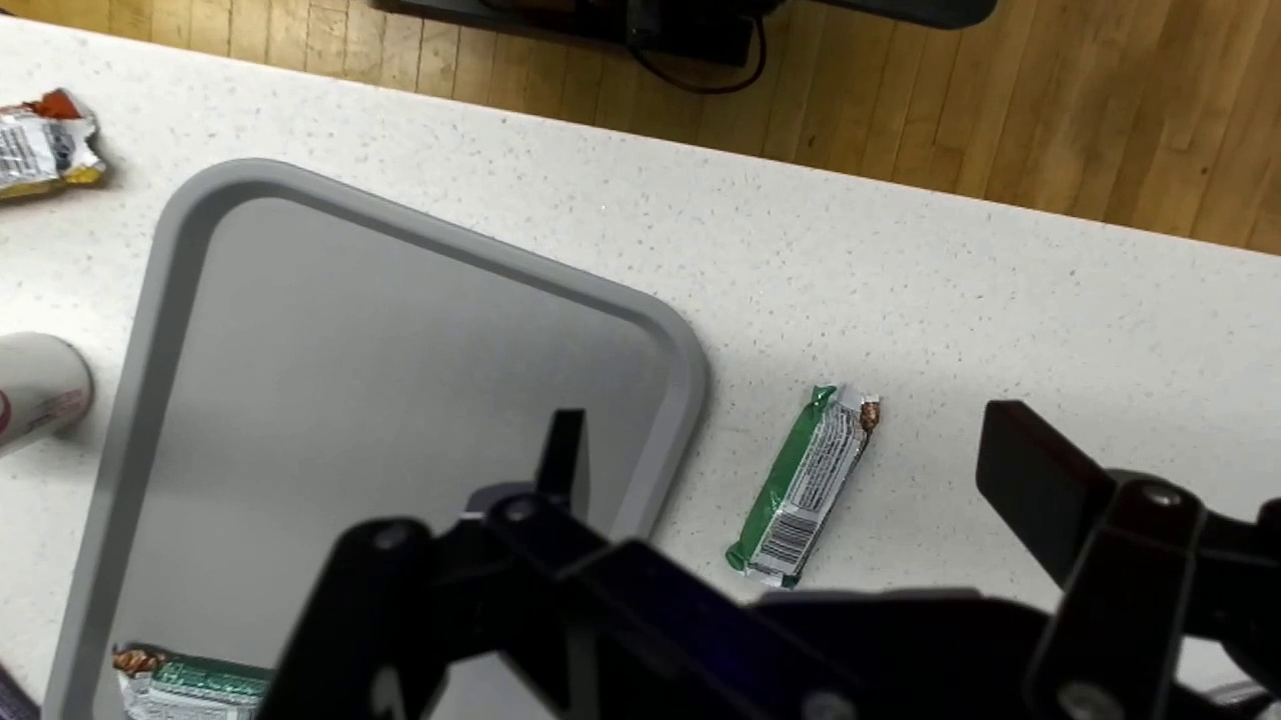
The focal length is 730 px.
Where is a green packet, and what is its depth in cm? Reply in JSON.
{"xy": [803, 486], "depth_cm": 43.0}
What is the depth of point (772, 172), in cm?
41.2
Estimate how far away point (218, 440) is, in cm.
42.1
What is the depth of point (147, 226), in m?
0.393
